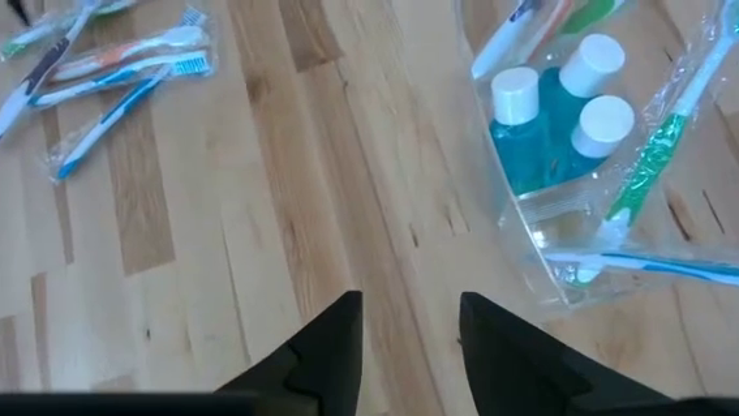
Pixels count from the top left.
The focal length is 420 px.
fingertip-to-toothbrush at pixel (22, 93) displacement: Left by 31.6 cm, up by 4.4 cm, forward by 29.0 cm.
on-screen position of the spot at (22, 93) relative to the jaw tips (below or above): Above.
